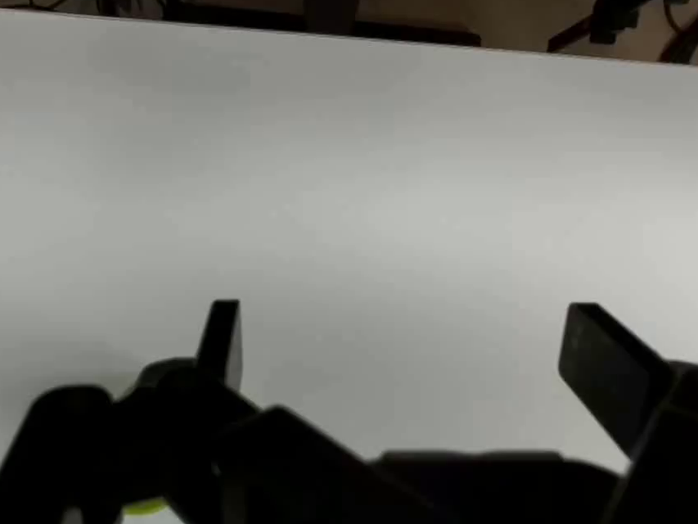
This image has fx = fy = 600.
distance from the surface at 533,415 to the surface at 67,131? Use inches. Number only.

19.4

What is the depth value of the surface at 172,93? Use inches. Number only.

20.1

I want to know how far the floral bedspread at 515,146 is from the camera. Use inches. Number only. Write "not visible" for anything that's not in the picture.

not visible

